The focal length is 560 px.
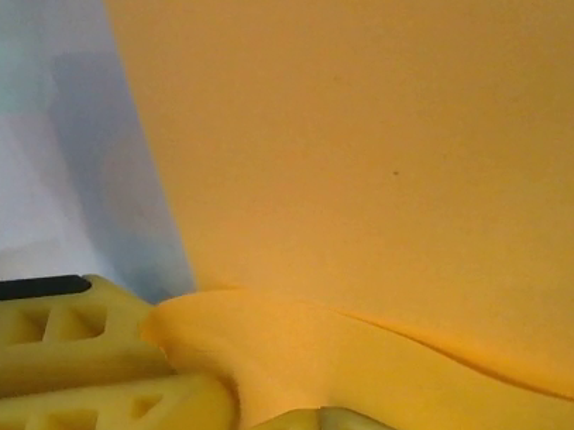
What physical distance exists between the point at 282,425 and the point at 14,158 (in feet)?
0.824

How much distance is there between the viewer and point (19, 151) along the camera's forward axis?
10.51 inches

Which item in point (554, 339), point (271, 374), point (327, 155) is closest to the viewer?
point (554, 339)

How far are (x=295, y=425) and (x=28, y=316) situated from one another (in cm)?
7.9

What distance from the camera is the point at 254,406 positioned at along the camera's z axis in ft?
0.365

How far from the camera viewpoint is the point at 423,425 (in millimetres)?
74

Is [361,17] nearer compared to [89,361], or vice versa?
[361,17]

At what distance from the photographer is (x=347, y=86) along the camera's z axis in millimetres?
73

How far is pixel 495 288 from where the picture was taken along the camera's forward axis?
2.48 inches

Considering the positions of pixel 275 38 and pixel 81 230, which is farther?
pixel 81 230

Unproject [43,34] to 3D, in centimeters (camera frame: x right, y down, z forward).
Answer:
(-7.5, -5.6, 17.7)

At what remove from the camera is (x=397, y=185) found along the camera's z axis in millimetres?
71

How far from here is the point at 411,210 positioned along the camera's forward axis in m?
0.070

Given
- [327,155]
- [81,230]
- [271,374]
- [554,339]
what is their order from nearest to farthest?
1. [554,339]
2. [327,155]
3. [271,374]
4. [81,230]

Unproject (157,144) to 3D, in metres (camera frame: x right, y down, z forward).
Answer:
(-0.028, -0.015, 0.121)

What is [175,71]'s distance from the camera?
10.5cm

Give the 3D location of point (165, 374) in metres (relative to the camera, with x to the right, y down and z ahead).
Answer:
(-0.027, 0.036, 0.124)

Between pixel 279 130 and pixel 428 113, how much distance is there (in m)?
0.028

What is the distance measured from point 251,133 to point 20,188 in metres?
0.244

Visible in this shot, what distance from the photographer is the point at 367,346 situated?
0.080m

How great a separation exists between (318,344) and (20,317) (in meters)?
0.078

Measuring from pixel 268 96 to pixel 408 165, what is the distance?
2.8 cm

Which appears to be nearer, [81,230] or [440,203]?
[440,203]
